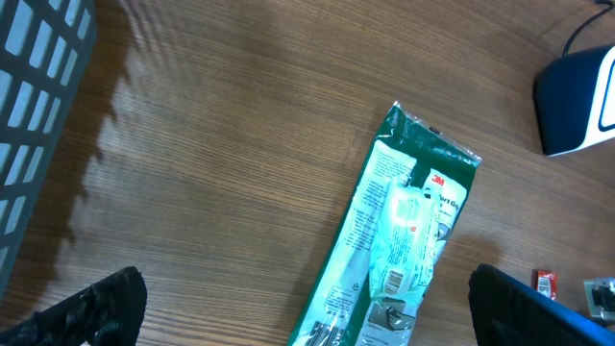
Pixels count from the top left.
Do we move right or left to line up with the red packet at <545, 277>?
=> Right
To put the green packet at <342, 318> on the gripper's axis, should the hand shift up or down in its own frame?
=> Down
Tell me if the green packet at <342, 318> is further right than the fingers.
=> Yes
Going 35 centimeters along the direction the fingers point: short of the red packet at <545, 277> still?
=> No
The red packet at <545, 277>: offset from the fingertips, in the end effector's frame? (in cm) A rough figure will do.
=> 31 centimeters right, 23 centimeters down, 23 centimeters forward
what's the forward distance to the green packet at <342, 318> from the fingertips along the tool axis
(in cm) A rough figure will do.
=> 15 centimeters
